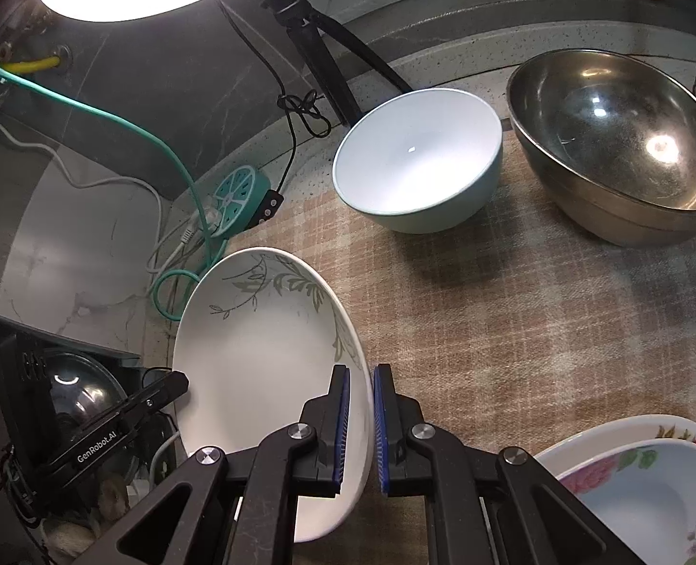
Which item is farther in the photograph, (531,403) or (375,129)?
(375,129)

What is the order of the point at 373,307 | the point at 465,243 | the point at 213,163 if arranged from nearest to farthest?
the point at 465,243, the point at 373,307, the point at 213,163

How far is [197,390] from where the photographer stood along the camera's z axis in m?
0.198

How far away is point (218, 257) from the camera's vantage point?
0.370 meters

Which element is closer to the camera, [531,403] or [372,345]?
[531,403]

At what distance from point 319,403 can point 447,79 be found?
0.357 m

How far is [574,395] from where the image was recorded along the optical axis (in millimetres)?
118

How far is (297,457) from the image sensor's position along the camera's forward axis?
0.070 metres

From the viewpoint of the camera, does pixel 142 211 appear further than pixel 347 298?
Yes

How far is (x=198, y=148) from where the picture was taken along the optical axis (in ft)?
1.257

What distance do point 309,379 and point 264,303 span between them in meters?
0.059

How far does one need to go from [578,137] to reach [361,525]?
29.6 cm

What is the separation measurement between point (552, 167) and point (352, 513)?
241 mm

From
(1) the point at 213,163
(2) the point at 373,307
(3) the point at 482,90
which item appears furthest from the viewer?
(1) the point at 213,163

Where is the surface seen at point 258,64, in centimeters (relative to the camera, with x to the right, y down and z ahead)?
(-10.8, -25.7, 27.0)

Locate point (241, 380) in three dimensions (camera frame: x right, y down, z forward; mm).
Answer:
(-75, 68, 190)

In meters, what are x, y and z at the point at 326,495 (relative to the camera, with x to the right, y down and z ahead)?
(-0.006, 0.056, 0.064)

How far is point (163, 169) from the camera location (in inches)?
16.14

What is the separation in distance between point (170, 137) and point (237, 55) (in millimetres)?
177

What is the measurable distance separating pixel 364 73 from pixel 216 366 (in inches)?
13.46

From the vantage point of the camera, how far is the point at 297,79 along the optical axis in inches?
11.68

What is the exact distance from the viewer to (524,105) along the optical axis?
124 mm

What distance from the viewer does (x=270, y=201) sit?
348 millimetres
